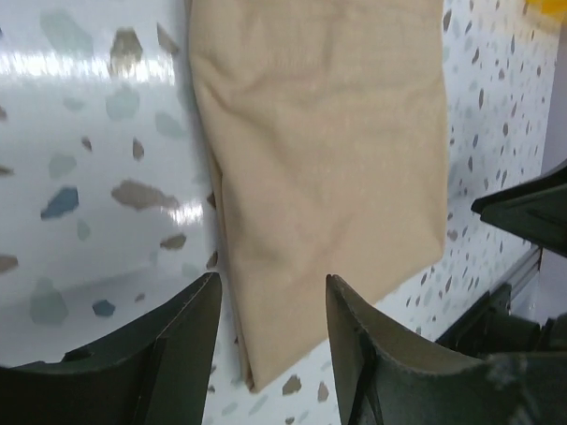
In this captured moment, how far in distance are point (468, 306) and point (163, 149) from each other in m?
0.46

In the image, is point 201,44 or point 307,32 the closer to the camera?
point 201,44

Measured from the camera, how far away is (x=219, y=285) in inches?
5.53

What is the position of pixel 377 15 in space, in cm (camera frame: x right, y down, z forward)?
(6.5, -13.6, 25.2)

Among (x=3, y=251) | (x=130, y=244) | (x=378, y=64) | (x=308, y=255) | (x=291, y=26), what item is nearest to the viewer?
(x=3, y=251)

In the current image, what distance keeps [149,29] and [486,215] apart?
0.30 metres

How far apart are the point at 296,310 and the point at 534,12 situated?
50.7 cm

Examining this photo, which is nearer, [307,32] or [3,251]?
[3,251]

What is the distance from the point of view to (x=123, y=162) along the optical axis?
15.6 cm

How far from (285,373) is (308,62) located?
0.665ft

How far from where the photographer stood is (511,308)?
598mm

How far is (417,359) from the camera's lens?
6.7 cm

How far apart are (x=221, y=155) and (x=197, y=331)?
0.307 feet

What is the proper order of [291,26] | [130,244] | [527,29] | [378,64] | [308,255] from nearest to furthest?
[130,244] → [291,26] → [308,255] → [378,64] → [527,29]

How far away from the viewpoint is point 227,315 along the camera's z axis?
20.7cm

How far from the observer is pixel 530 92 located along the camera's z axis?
0.51m

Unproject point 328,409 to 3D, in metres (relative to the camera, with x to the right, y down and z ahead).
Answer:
(0.037, 0.160, 0.291)

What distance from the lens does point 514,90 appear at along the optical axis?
45.9 cm

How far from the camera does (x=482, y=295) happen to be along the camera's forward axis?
0.51 m

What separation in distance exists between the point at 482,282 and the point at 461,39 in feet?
1.05

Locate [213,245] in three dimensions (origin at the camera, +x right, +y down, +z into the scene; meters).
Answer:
(-0.037, 0.018, 0.193)

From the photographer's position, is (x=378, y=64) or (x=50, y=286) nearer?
(x=50, y=286)

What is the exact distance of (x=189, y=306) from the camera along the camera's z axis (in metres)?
0.10
